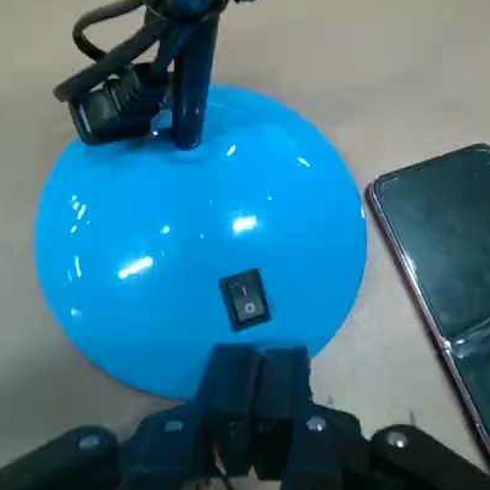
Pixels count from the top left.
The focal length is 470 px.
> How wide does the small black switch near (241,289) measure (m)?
~0.015 m
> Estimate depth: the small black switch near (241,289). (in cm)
~19.0 cm
